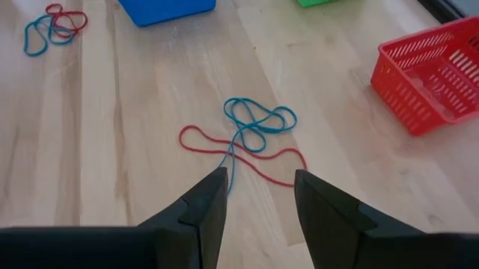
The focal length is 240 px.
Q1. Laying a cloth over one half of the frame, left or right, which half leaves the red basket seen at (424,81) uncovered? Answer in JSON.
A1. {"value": "left"}

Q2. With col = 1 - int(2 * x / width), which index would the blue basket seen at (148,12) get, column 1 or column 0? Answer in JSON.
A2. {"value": "column 1"}

